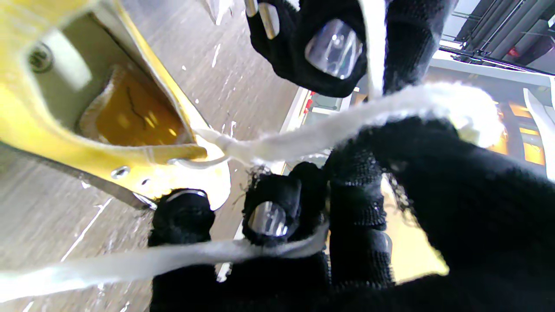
Given point (537, 158) and point (361, 231), the farther one from the lens is point (537, 158).
Given point (181, 59) and point (370, 211), the farther one from the lens is point (181, 59).
Given point (54, 296) and point (365, 235), the farther one from the lens is point (54, 296).
Point (378, 274) lies at roughly 97 millimeters from the camera.
Taking depth into account, point (537, 158) and point (370, 211) are 827 millimeters apart.
The segment joining point (361, 231) and point (378, 274) has a length of 18 millimeters.
Taking depth into account, point (365, 235) and point (181, 59) are 203 millimeters apart.
